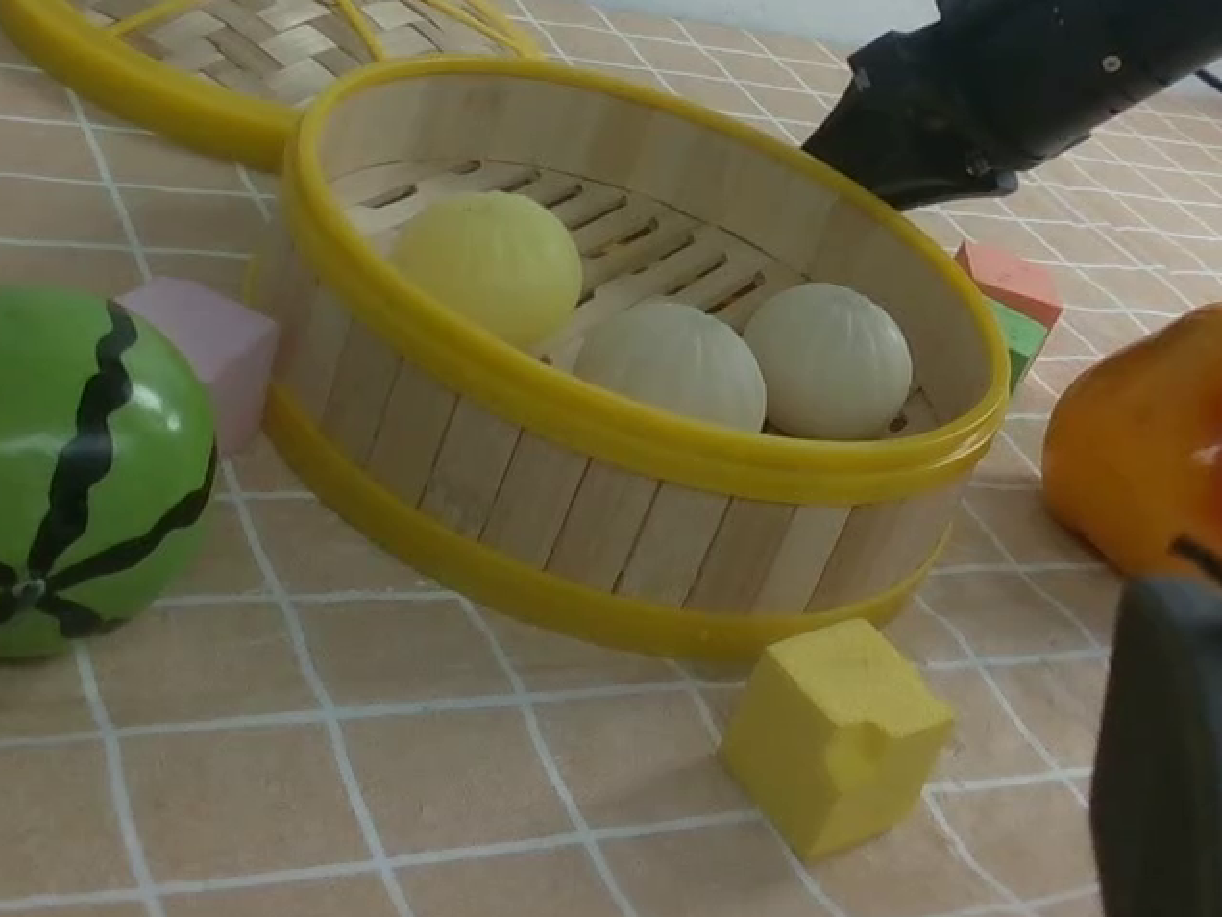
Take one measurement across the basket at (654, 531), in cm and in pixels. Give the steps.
Actual span: about 19.6 cm
Opposite edges: (274, 234), (958, 495)
Apparent span = sqrt((958 - 274)^2 + (495 - 234)^2) = 732 px
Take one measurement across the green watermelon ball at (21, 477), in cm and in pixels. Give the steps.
Actual span: about 7.4 cm
Opposite edges: (21, 287), (21, 656)
Apparent span = 656 - 287 = 369 px
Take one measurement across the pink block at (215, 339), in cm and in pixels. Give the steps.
Actual span: about 4.0 cm
Opposite edges: (174, 278), (262, 407)
Apparent span = sqrt((262 - 174)^2 + (407 - 278)^2) = 156 px
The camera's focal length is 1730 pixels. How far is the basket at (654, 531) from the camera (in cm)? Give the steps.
Depth = focal length * actual span / apparent span = 1730 * 19.6 / 732 = 46.3 cm
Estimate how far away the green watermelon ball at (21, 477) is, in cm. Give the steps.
Depth = focal length * actual span / apparent span = 1730 * 7.4 / 369 = 34.7 cm
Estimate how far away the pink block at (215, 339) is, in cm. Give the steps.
Depth = focal length * actual span / apparent span = 1730 * 4.0 / 156 = 44.4 cm
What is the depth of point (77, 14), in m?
0.623
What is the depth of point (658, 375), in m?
0.453
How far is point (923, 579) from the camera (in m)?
0.492
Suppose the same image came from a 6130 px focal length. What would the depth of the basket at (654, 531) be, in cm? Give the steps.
Depth = focal length * actual span / apparent span = 6130 * 19.6 / 732 = 164.1 cm
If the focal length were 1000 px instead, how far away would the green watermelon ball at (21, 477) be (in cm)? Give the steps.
Depth = focal length * actual span / apparent span = 1000 * 7.4 / 369 = 20.1 cm
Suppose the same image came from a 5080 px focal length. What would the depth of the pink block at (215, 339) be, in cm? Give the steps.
Depth = focal length * actual span / apparent span = 5080 * 4.0 / 156 = 130.3 cm
